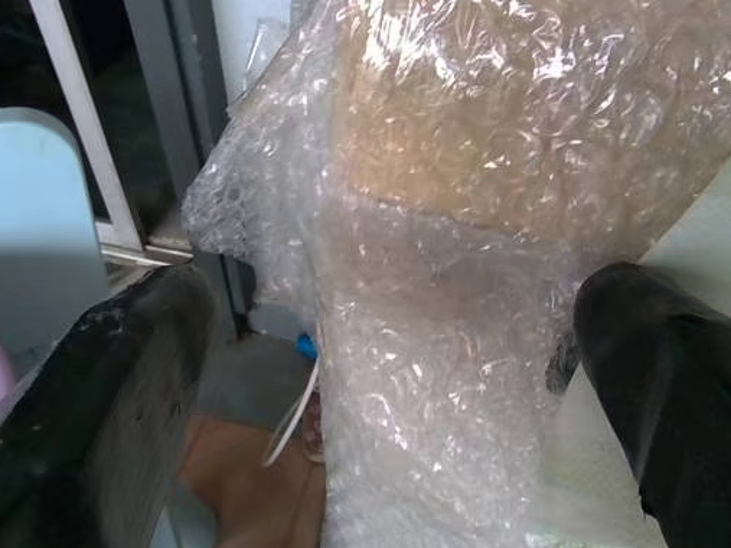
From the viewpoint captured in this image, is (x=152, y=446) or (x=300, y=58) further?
(x=300, y=58)

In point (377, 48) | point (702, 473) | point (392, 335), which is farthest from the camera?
point (392, 335)

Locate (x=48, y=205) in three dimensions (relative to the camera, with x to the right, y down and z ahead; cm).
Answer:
(-22.1, -4.8, 40.3)

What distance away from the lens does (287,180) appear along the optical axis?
126 mm

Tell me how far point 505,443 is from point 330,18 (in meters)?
0.10

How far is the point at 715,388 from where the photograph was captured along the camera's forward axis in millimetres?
67

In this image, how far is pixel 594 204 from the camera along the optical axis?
9.8 cm

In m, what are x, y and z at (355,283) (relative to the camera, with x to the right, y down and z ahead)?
(-0.002, 0.002, 0.127)

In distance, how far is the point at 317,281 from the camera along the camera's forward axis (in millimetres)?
135

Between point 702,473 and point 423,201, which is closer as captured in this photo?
point 702,473

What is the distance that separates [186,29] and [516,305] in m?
0.67

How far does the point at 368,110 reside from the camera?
104mm

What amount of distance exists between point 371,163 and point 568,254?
3.9cm

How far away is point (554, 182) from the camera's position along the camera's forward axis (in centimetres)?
9.9

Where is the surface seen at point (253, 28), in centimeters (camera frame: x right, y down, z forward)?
(-13.7, -29.9, 70.2)

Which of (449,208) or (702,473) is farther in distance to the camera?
(449,208)

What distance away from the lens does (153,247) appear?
111.9cm

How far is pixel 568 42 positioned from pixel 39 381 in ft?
0.28

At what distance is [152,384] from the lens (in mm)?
74

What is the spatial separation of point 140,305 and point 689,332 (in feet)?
0.24

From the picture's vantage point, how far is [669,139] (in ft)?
0.30

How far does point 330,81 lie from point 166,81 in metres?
0.68

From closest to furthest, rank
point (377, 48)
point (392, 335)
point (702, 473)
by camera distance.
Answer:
point (702, 473), point (377, 48), point (392, 335)
